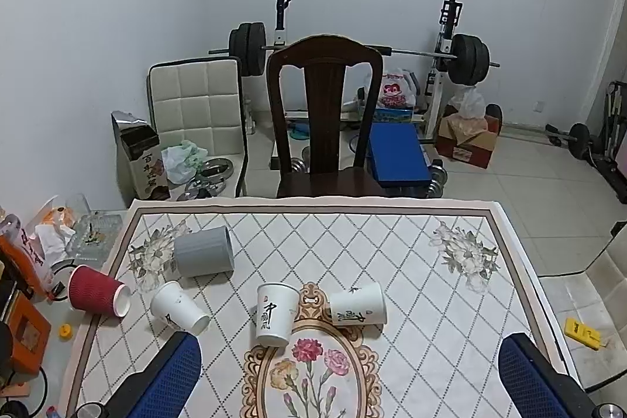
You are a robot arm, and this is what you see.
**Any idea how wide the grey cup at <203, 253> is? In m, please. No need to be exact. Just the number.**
0.08

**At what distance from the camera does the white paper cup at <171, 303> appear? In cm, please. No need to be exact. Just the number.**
54

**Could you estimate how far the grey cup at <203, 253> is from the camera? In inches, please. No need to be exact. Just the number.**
24

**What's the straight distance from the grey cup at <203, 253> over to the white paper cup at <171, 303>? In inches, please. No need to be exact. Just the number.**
5

